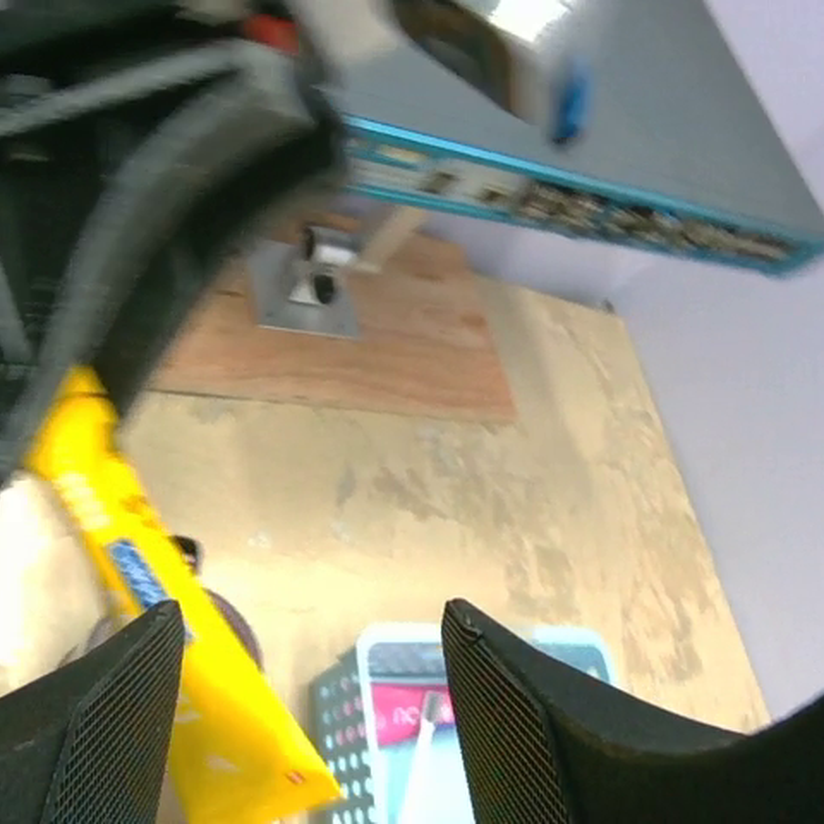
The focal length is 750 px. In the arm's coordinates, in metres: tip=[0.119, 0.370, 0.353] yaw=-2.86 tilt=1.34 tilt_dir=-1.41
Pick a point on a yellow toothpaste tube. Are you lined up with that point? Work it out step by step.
Yellow toothpaste tube: at (249, 771)
Spot straight below the gripper: (212, 672)
Gap right in the picture ~ 0.017 m
Gap up in the picture ~ -0.021 m
Picture right, in the arm's axes = (cos(yaw), sin(yaw)) = (cos(-2.86), sin(-2.86)) = (-0.961, -0.278)
Picture up, in the arm's axes = (-sin(yaw), cos(yaw)) = (0.278, -0.961)
Move = gap right * picture right + gap up * picture up = 0.017 * (-0.961, -0.278) + (-0.021) * (0.278, -0.961) = (-0.022, 0.015) m
Goal = tip + move = (0.119, 0.370) + (-0.022, 0.015) = (0.097, 0.385) m
Distance to move = sqrt((-0.022)**2 + 0.015**2) = 0.027 m
Lined up (within 0.02 m)? 0.027 >= 0.02, so no
